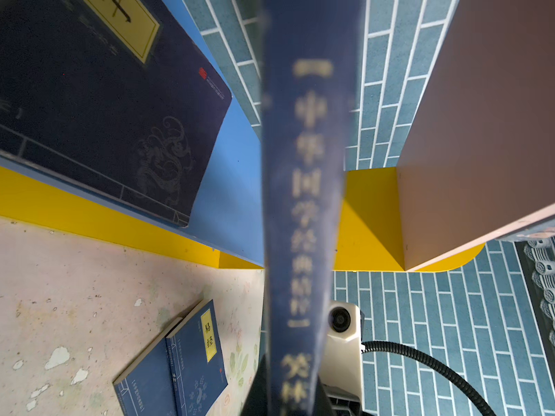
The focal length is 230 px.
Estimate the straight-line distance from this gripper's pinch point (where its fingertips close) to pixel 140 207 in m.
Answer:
0.138

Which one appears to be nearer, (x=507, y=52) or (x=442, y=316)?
(x=507, y=52)

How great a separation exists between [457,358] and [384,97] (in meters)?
0.719

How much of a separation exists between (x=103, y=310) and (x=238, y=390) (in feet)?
1.568

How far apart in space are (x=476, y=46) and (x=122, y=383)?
494 mm

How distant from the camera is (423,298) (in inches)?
28.62

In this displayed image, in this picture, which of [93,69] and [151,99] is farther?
[151,99]

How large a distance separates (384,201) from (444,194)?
0.211 m

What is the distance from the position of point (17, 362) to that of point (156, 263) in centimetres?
17.4

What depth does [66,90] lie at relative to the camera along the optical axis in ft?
0.417

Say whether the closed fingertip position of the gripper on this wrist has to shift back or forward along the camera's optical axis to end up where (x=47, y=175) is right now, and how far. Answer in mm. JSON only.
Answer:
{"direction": "forward", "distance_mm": 30}

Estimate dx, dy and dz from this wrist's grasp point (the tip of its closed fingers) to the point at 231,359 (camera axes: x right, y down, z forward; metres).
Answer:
(-0.118, 0.300, 0.480)

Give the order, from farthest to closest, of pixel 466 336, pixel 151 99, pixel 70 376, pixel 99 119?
pixel 466 336, pixel 70 376, pixel 151 99, pixel 99 119

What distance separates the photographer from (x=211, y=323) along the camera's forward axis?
464 millimetres

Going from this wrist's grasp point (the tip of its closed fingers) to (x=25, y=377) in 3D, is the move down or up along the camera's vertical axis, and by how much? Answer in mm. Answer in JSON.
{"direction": "down", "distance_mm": 87}

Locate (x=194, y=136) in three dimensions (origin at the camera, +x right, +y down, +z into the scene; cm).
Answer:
(-7.1, -5.7, 20.9)

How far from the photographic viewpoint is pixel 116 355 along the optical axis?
0.293m

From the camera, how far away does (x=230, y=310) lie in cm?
58.0

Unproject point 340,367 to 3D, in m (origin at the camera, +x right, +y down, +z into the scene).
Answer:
(0.050, 0.118, 0.174)

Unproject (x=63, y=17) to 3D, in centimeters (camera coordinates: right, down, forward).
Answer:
(-10.4, -8.7, 12.7)

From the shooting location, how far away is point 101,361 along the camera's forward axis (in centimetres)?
27.5

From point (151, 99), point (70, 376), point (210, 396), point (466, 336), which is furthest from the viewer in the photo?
point (466, 336)

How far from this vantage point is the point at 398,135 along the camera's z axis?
0.612 metres

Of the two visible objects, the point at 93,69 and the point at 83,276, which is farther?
the point at 83,276

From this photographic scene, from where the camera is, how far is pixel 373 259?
43.3cm

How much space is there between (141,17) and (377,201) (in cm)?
42.9

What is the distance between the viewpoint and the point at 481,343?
643 mm
